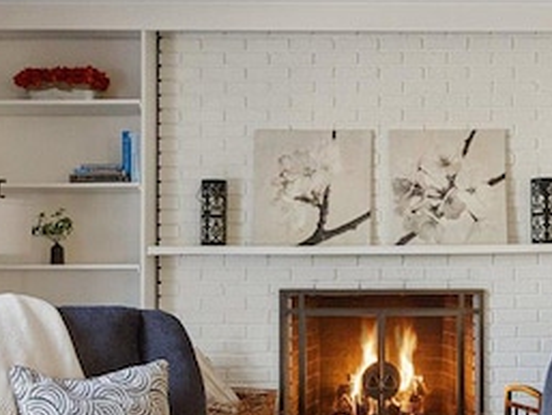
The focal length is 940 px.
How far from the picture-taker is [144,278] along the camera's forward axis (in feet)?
14.4

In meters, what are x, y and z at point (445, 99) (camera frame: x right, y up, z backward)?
(0.81, 0.51, -4.45)

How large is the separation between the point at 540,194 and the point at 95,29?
2.17 meters

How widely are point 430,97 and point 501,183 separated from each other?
531 millimetres

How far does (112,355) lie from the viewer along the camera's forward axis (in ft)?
9.93

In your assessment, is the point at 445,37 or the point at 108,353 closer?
the point at 108,353

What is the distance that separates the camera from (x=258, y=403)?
167 inches

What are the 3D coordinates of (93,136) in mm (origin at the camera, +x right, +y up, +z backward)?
(-868, 336, -4738)

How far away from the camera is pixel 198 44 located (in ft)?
15.0

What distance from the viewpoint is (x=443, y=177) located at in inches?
172

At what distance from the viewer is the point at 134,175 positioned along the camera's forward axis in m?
4.47

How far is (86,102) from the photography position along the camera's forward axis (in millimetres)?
4463

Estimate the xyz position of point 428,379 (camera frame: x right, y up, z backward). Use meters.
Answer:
(0.72, -0.81, -4.35)

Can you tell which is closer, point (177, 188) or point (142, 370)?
point (142, 370)

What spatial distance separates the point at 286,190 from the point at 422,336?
0.94 metres

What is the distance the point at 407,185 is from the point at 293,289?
2.36ft

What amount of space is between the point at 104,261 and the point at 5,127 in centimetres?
79

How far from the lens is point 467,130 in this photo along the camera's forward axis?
14.5ft

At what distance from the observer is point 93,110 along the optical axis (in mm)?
4607

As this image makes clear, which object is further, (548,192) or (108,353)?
(548,192)

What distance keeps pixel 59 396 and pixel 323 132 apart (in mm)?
2132
